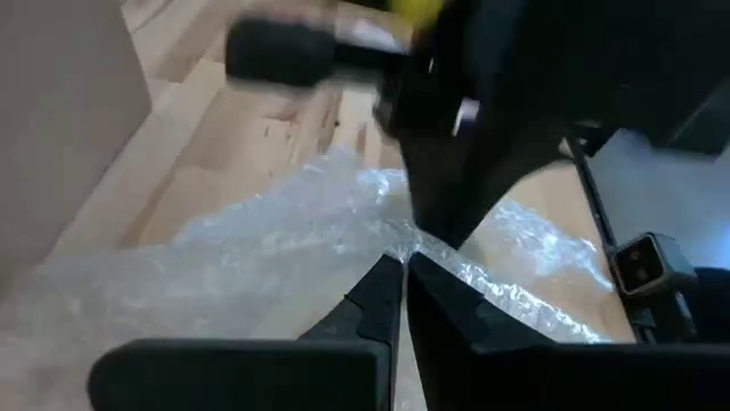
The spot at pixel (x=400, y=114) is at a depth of 13.3 centimeters.
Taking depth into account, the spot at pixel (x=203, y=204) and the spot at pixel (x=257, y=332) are 11.7 centimeters apart.
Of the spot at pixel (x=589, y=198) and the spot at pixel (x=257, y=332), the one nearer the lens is the spot at pixel (x=257, y=332).
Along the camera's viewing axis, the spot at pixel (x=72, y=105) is 24.4 centimeters out.
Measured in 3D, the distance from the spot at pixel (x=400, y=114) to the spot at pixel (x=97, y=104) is 25.4 centimeters.
